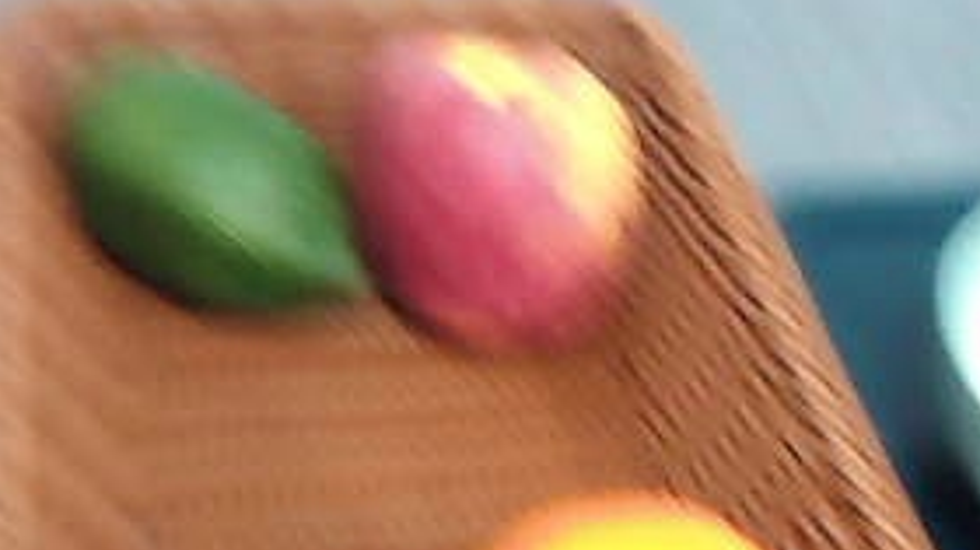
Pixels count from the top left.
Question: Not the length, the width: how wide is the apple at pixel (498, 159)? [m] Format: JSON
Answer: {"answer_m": 0.073}

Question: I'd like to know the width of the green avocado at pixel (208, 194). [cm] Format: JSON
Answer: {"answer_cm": 5.3}

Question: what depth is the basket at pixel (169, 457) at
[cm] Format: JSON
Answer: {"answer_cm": 39.9}

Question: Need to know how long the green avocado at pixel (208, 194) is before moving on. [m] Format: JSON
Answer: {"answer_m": 0.084}

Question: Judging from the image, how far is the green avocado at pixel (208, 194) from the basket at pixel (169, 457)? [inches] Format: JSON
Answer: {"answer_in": 2.6}

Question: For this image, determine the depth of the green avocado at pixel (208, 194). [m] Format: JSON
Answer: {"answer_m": 0.396}

